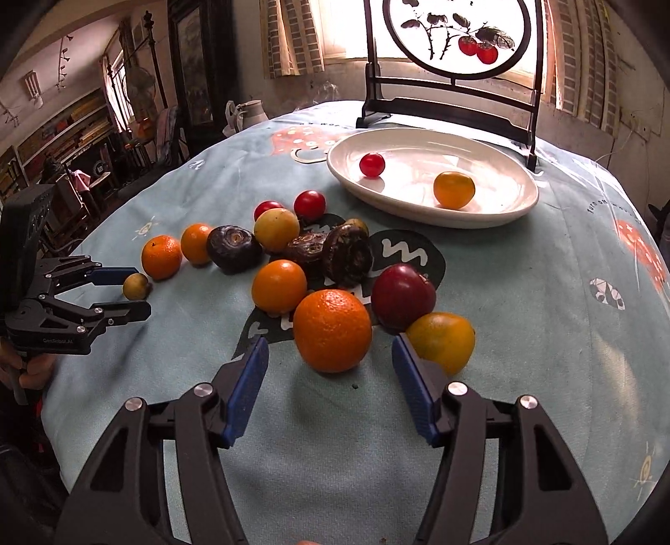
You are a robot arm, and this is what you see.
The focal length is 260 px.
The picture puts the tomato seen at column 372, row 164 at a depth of 0.277 m.
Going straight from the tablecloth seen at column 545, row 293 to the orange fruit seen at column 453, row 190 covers 0.124 m.
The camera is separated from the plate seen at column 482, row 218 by 0.175 m.
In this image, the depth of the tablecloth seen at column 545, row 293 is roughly 0.153 m.
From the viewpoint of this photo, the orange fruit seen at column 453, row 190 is 0.212 m away.
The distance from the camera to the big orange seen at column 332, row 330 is 0.122 m.
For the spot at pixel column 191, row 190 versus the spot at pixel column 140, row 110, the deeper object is the spot at pixel column 140, row 110.
